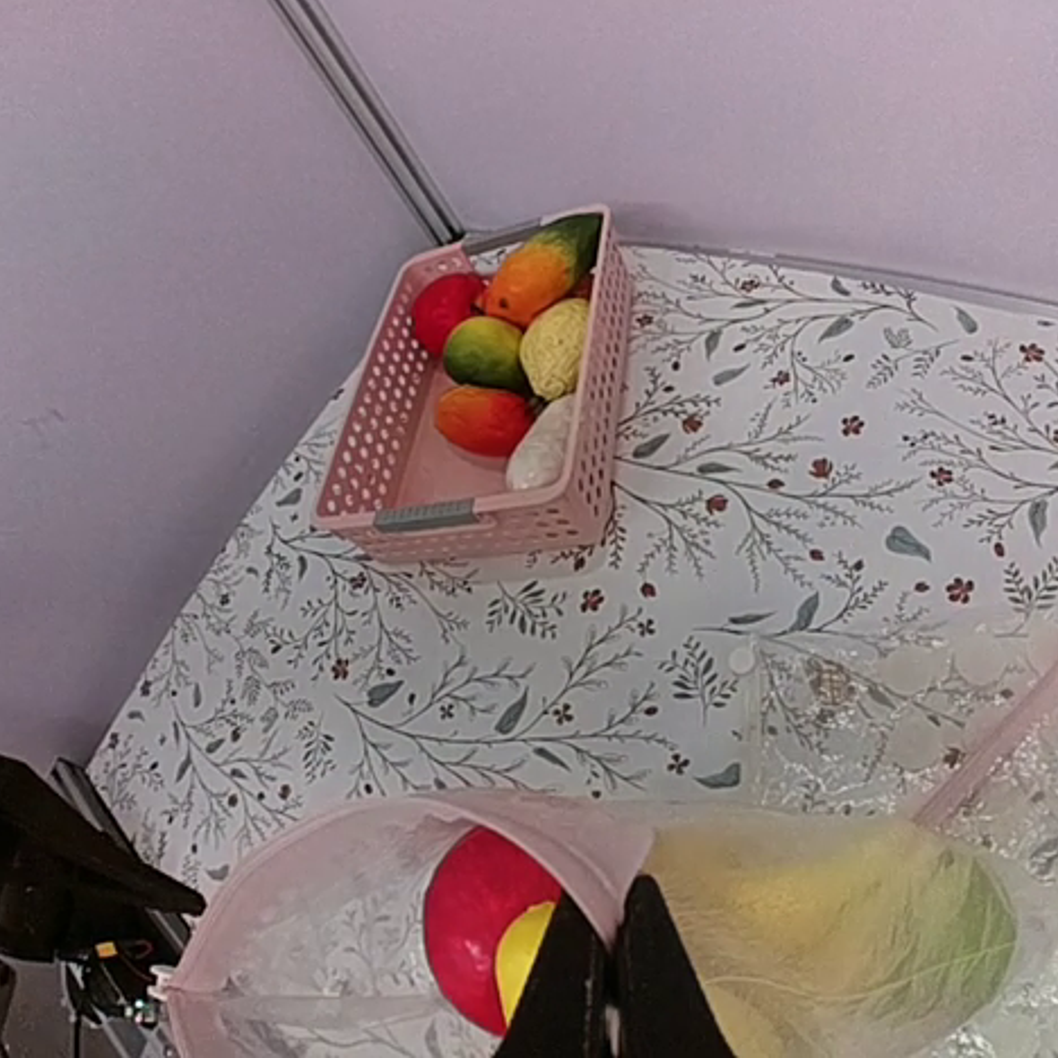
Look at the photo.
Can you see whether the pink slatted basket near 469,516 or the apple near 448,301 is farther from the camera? apple
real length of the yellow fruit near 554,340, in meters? 0.070
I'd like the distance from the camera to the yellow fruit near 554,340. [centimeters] 55.9
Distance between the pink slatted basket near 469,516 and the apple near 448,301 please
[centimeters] 24.9
